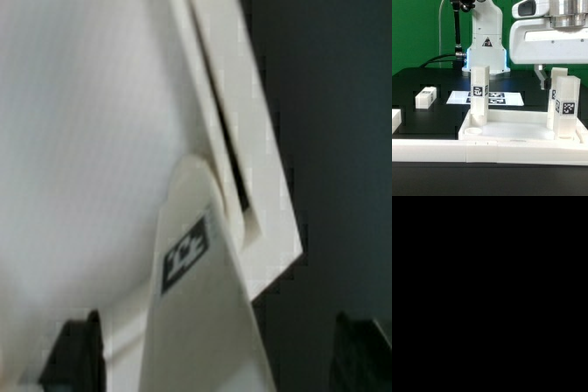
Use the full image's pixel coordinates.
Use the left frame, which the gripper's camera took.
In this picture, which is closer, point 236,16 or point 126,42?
point 236,16

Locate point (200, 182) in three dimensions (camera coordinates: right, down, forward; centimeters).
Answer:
(0.1, -0.3, 14.4)

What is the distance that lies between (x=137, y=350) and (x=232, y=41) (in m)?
0.12

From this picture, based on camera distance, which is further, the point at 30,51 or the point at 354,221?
the point at 354,221

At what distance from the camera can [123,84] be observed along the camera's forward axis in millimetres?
172

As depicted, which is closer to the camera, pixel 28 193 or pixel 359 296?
pixel 28 193

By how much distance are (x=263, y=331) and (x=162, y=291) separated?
136 mm

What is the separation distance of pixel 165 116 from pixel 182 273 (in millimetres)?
93

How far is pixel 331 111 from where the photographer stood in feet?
0.63

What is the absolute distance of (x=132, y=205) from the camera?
185 mm

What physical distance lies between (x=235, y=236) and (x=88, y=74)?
0.346 ft

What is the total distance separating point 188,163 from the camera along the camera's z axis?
17.4cm

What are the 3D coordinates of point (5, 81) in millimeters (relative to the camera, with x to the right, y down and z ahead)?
(-115, -37, 165)

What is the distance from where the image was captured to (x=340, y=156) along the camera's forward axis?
0.648 ft

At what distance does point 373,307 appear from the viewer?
221 millimetres

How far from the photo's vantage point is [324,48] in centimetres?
18.4

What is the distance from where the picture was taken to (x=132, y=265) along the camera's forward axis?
19.1 cm

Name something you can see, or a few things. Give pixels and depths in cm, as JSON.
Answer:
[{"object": "panel", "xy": [88, 141], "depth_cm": 17.6}]
